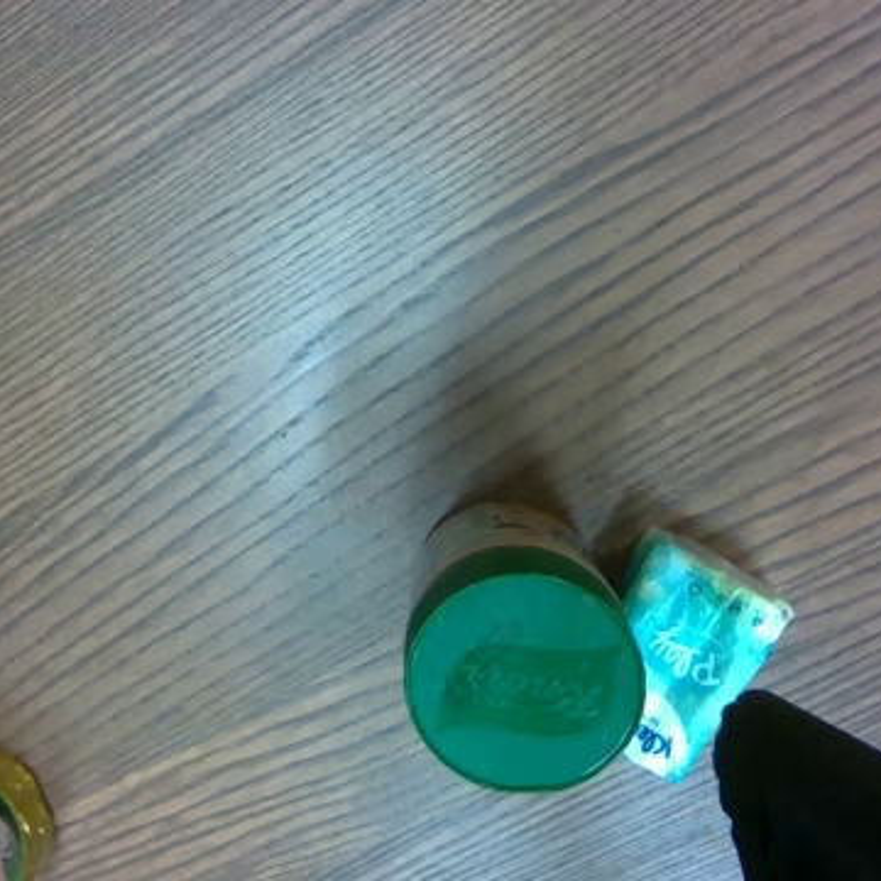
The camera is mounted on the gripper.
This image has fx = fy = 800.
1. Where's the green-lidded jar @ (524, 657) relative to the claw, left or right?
Right
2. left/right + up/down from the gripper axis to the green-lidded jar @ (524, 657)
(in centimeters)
Right 4.9 cm, down 7.2 cm
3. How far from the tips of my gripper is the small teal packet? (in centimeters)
21.1 cm
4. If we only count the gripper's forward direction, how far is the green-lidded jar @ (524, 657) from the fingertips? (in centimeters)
9.9 cm
